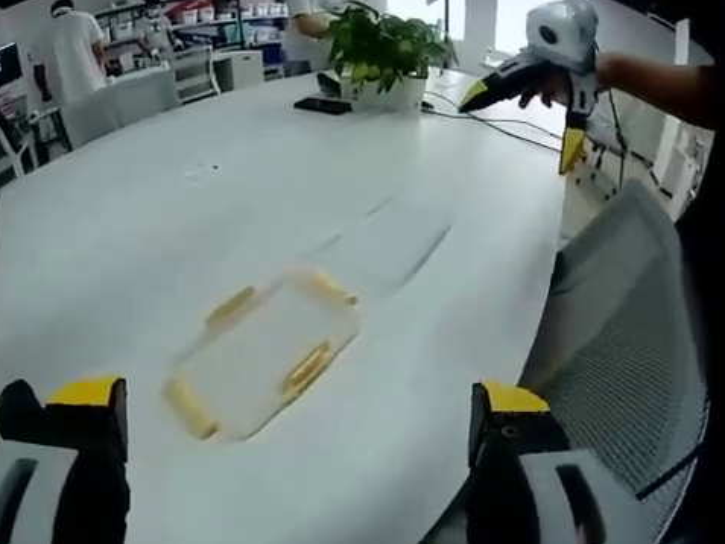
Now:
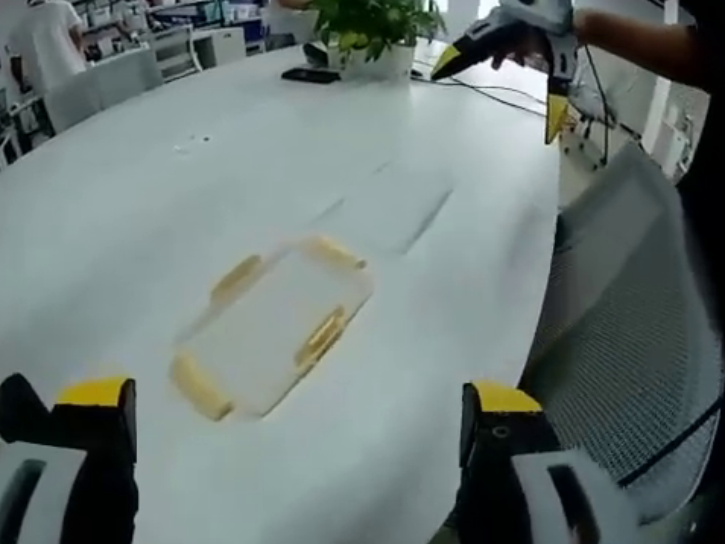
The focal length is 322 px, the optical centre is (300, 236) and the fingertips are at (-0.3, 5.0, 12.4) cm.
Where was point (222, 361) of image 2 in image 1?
[212, 386]
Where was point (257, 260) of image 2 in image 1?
[252, 292]
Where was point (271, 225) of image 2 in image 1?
[269, 258]
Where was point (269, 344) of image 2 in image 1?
[256, 373]
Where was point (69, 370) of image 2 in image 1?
[69, 377]
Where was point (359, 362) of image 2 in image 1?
[341, 395]
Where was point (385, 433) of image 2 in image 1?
[373, 463]
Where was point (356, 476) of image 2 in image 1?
[345, 502]
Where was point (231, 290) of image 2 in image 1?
[225, 320]
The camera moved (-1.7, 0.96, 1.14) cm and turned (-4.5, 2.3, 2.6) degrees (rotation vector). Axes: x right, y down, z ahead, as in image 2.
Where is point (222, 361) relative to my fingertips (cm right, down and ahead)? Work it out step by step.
Same point in image 1: (212, 386)
Lens distortion: too large to triangulate
Depth by eye ≈ 25.2 cm
Right of the camera ≈ -6.6 cm
Down from the camera ≈ 10.6 cm
From the fingertips = (right, down, depth) - fingertips = (-6.6, 10.6, 25.2) - (-0.3, 5.0, 12.4) = (-6.3, 5.6, 12.8) cm
If I closed now, would that point be between the fingertips? no
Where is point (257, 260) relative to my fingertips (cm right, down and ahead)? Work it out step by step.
Same point in image 1: (252, 292)
Lens distortion: small
Without the rotation = (252, 292) rotated by (4.5, -2.3, -2.6) degrees = (241, 269)
Disparity in x = 241 - 257 = -16 px
Pixels from centre = 241 - 300 = -59 px
Depth = (focal length · move right - pixels from centre · move ahead) / disparity = (322 · (-1.7) - (-59) · 1.14) / (-16) = (-547.4 - (-67.26)) / (-16) = -480.14 / (-16) = 30.0 cm
Right of the camera = (x - centre x) · depth / focal length = (257 - 300) · 30.0 / 322 = -4.0 cm
Down from the camera = (y - centre y) · depth / focal length = (260 - 236) · 30.0 / 322 = 2.2 cm
From the fingertips = (right, down, depth) - fingertips = (-4.0, 2.2, 30.0) - (-0.3, 5.0, 12.4) = (-3.7, -2.8, 17.6) cm
If I closed now, would that point be between the fingertips? no
